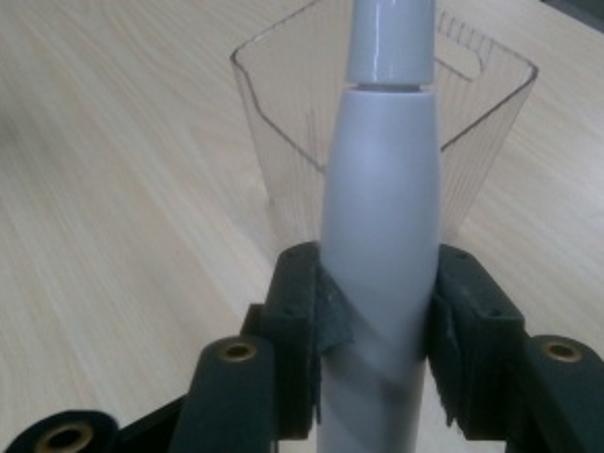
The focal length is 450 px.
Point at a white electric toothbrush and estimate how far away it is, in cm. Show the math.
Location: (381, 212)
Opposite edges: (321, 247), (437, 249)
Size in pixels = sqrt((437 - 321)^2 + (249 - 247)^2) = 116 px
True size: about 2.3 cm
Distance from the camera = focal length * true size / size in pixels = 450 * 2.3 / 116 = 8.9 cm
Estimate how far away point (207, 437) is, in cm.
5.3
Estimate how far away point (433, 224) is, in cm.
8.8
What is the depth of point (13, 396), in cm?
22.8
